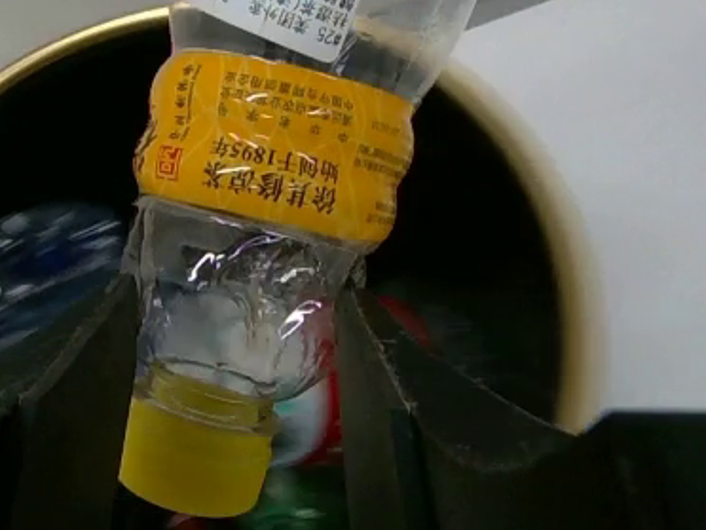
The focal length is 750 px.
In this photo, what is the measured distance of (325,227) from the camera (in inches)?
5.16

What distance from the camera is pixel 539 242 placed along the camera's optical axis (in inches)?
8.82

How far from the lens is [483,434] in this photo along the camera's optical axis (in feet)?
0.255

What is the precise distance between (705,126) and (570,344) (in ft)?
1.328

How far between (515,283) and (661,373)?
26.8cm

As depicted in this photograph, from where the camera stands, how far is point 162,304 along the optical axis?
14.2 cm

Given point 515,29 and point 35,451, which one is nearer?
point 35,451

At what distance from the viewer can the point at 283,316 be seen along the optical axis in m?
0.142

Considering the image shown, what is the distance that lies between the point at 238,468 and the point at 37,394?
2.71 inches

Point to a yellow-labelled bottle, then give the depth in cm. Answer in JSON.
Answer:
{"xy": [285, 133], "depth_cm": 12.9}

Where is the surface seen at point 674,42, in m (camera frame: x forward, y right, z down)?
(0.580, 0.241, -0.168)

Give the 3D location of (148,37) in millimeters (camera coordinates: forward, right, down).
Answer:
(259, -74, -83)

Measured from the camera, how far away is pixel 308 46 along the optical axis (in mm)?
129

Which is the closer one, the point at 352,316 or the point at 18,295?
the point at 352,316

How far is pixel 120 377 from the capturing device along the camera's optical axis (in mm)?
128

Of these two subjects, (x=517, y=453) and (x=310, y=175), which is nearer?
(x=517, y=453)

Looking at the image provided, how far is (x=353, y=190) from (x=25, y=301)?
15.9 centimetres

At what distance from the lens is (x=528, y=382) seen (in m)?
0.226
